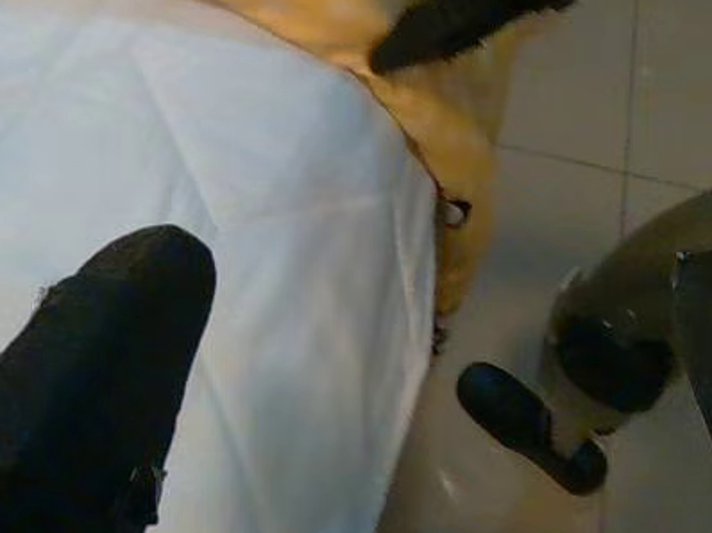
[request] Which one is more distant from the lens: point (59, 421) or point (637, 136)?
[reply] Point (637, 136).
[request] Estimate the camera's range to point (219, 47).
[reply] 30.2 centimeters.
[request] Checking: how far is point (303, 505) from my camera right now?
[reply] 27.0 centimeters.
[request] Distance of point (598, 473) relative to point (637, 136)?
[reply] 45.6 centimeters.
[request] Which has more distance from the camera: point (76, 414) or point (598, 473)?
[reply] Point (598, 473).
